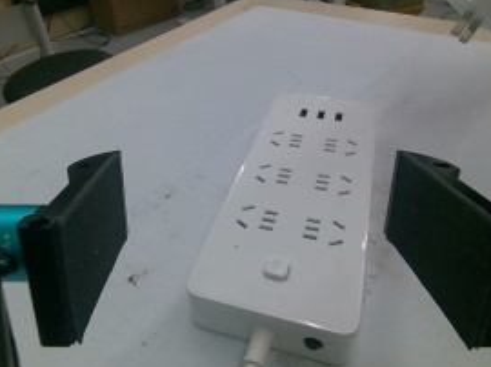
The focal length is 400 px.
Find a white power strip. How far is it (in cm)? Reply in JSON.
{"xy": [277, 277], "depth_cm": 20.0}
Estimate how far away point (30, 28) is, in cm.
173.1
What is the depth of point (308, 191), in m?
0.250
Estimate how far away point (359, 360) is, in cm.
19.6
